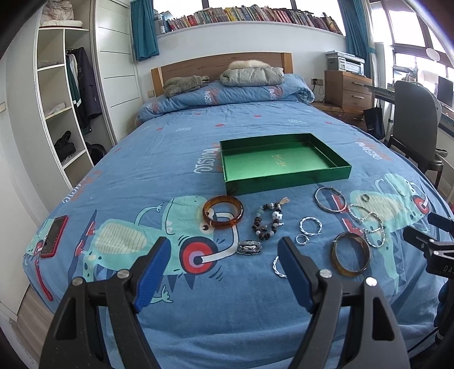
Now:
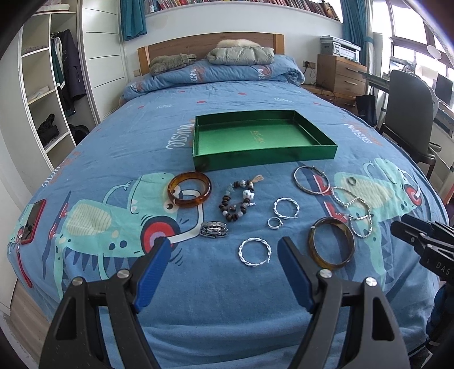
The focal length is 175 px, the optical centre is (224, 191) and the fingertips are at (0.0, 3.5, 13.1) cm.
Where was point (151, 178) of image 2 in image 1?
[184, 201]
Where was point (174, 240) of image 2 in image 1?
[212, 258]
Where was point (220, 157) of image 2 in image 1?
[248, 181]
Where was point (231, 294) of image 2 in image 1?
[268, 303]
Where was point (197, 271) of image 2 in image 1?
[237, 285]
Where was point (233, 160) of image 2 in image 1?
[261, 184]
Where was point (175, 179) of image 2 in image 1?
[208, 202]
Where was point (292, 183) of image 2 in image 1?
[314, 204]
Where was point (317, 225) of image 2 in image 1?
[338, 239]
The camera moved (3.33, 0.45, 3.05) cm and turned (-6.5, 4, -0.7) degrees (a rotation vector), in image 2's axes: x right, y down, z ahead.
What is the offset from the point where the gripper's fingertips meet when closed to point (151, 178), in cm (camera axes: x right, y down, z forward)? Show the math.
Match in image 1: (184, 201)
Lens distortion: too large to triangulate
Estimated depth ≈ 32.3 cm
Right of the camera ≈ -14.4 cm
Down from the camera ≈ -2.5 cm
Offset = (right, down, depth) − fingertips = (-14.4, -2.5, 32.3) − (0.0, 3.5, 13.1) = (-14.4, -6.0, 19.2) cm
Between the fingers? no
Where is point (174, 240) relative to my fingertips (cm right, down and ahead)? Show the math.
Match in image 1: (212, 258)
Lens distortion: too large to triangulate
Estimated depth ≈ 22.9 cm
Right of the camera ≈ -7.0 cm
Down from the camera ≈ 6.8 cm
Offset = (right, down, depth) − fingertips = (-7.0, 6.8, 22.9) − (0.0, 3.5, 13.1) = (-7.0, 3.3, 9.8) cm
Between the fingers? no
